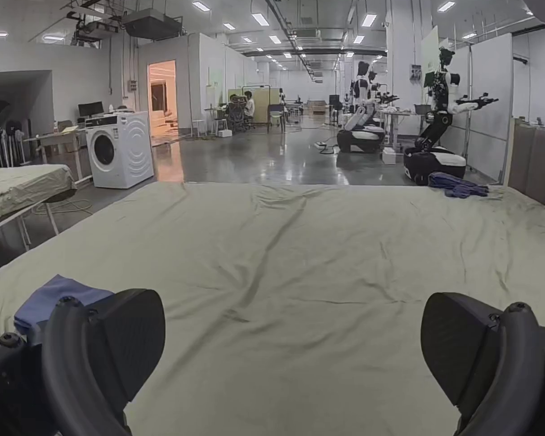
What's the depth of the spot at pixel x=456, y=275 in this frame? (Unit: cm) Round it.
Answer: 49 cm.
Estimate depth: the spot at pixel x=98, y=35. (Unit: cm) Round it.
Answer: 497 cm.
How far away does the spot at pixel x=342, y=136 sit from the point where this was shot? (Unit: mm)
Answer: 4023 mm.
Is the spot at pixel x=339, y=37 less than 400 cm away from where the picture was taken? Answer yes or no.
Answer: No.
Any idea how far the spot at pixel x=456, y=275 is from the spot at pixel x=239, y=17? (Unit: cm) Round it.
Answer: 849 cm.
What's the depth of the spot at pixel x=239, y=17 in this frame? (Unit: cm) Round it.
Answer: 610 cm.
